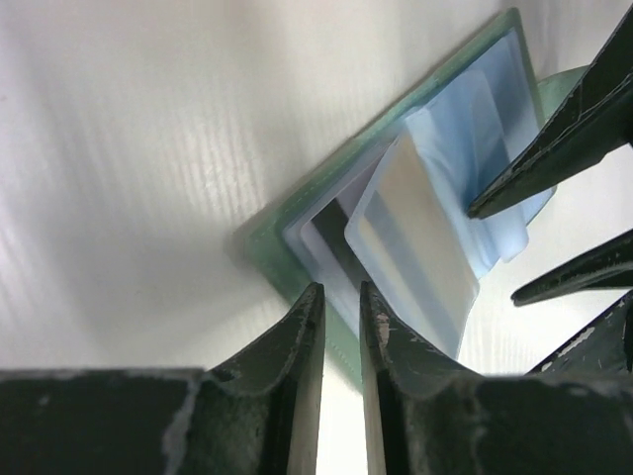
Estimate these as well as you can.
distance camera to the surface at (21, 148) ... 11.0 centimetres
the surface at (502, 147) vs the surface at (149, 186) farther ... the surface at (502, 147)
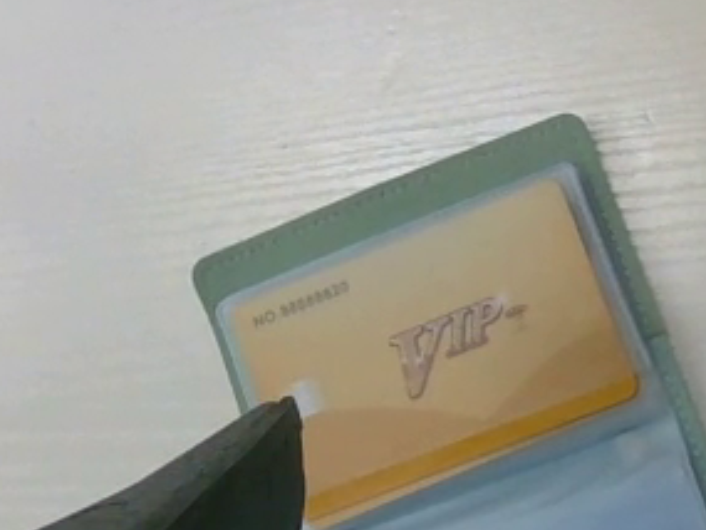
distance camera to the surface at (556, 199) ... 24.6 centimetres
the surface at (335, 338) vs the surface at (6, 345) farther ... the surface at (6, 345)
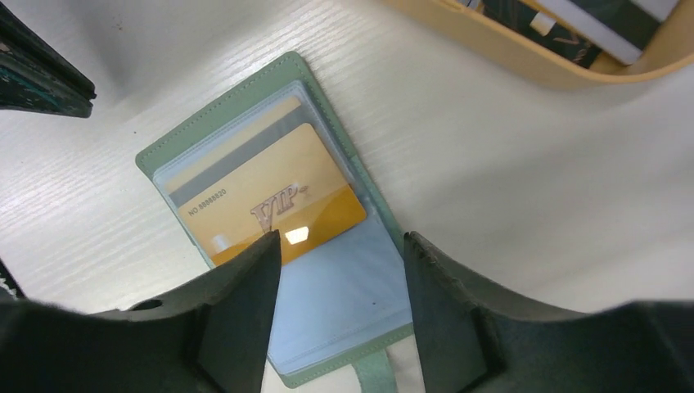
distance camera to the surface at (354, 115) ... 17.5 centimetres
